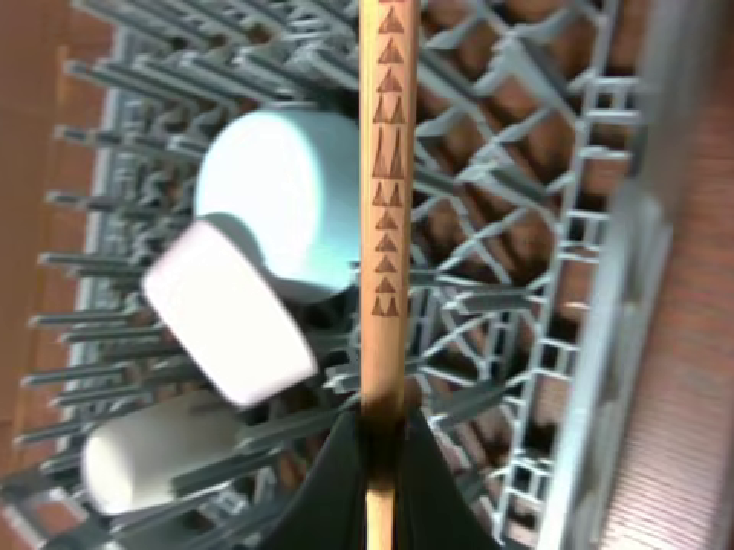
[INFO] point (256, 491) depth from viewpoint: 37.9cm
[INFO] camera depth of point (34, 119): 59.4cm
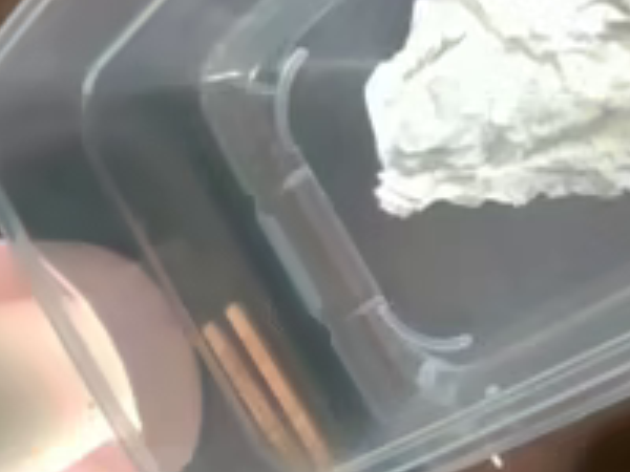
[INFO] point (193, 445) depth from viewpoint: 25.1cm
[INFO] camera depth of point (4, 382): 32.3cm
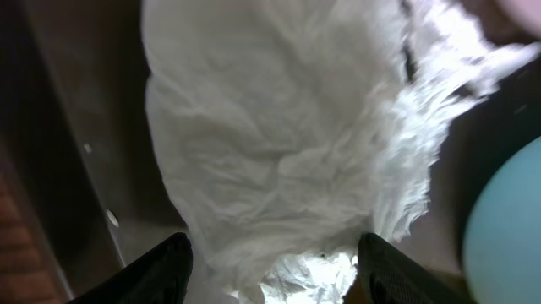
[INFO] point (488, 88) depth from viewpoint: 10.2cm
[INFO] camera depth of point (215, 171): 9.5cm
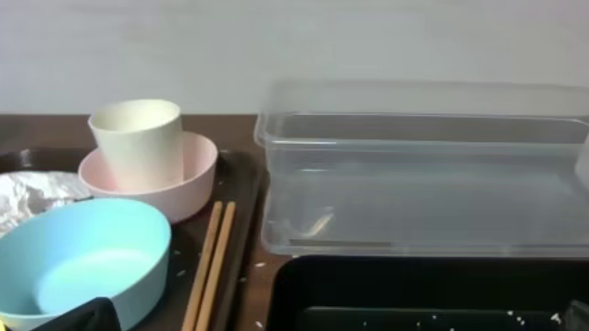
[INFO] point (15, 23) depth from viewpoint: 59.3cm
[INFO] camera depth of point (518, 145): 30.9cm
